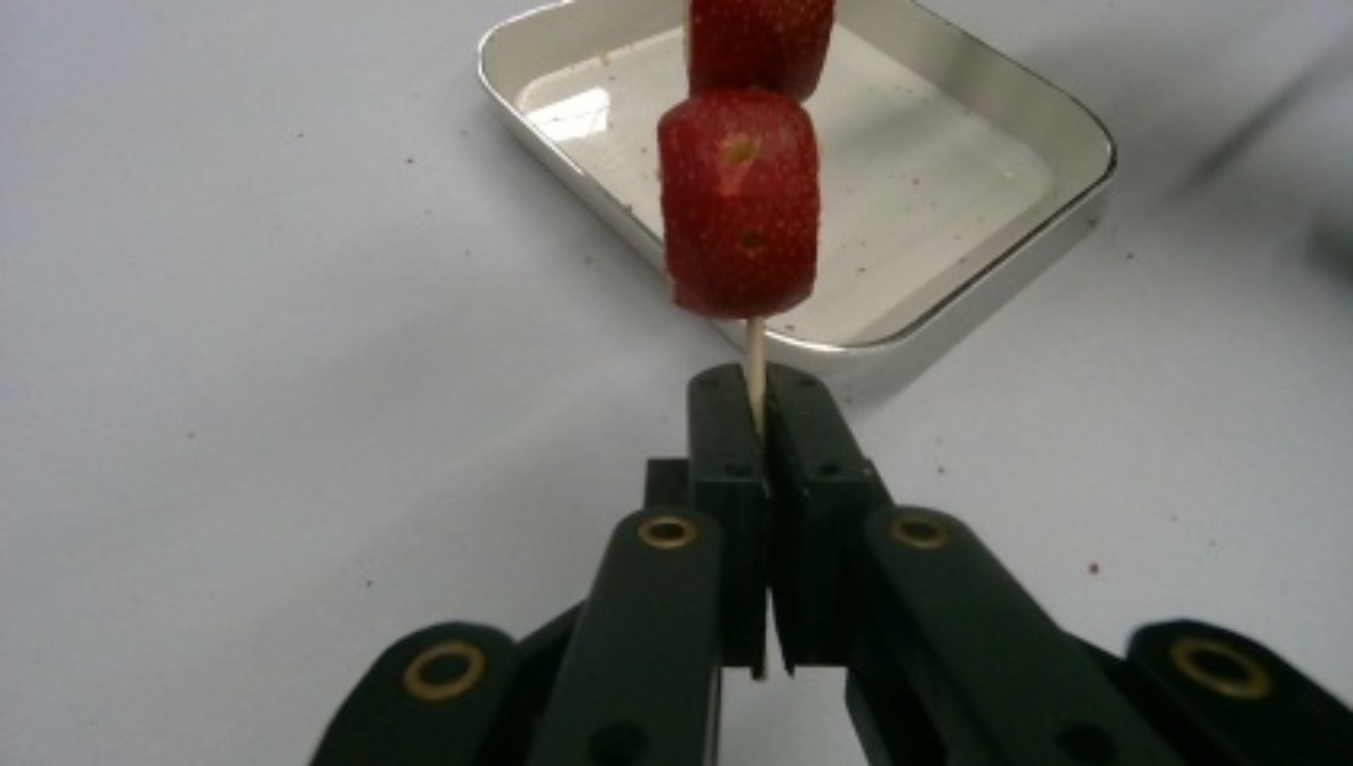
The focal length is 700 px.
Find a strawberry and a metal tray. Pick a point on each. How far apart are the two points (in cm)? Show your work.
Strawberry: pixel (757, 39), depth ≈ 8.0 cm
Metal tray: pixel (965, 151), depth ≈ 22.1 cm
Gap across the image ≈ 9.0 cm
Depth gap = 22.1 − 8.0 = 14.1 cm
Distance = √(gap across the image² + depth gap²) = √(9.0² + 14.1²) = 16.7 cm
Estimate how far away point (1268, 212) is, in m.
0.23
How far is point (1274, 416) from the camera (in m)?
0.18
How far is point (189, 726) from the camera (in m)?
0.11
